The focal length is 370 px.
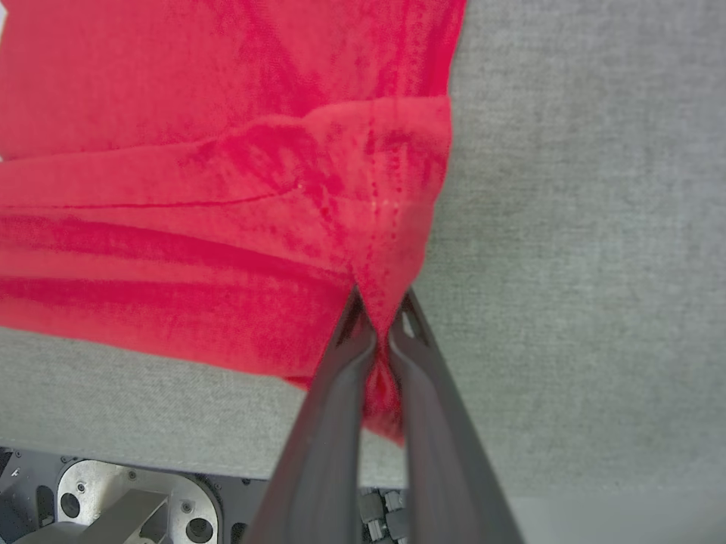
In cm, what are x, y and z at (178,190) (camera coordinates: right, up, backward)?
(-5.4, 2.4, -10.9)

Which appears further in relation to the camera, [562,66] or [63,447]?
[63,447]

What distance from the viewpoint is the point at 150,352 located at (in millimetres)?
127

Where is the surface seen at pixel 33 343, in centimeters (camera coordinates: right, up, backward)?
(-11.7, -2.5, -13.2)

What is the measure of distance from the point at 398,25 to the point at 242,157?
0.056 metres

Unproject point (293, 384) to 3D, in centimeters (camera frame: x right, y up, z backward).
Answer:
(-2.3, -3.7, -12.4)

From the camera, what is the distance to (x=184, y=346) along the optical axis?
0.405ft

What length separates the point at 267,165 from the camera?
0.343ft

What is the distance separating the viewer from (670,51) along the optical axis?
0.095 m

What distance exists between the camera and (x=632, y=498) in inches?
4.63

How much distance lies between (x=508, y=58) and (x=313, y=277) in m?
0.083

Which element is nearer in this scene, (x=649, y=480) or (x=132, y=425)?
(x=649, y=480)

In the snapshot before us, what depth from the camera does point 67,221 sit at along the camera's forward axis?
11.5 cm

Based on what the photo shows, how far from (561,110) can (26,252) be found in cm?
17.1

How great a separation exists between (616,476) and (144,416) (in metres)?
0.166

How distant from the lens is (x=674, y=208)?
0.102 metres

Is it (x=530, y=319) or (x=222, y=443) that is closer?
(x=530, y=319)

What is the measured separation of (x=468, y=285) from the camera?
112mm

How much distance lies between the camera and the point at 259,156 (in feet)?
0.342

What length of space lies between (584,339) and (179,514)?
1.237ft

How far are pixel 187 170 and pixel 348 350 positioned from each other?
72 millimetres
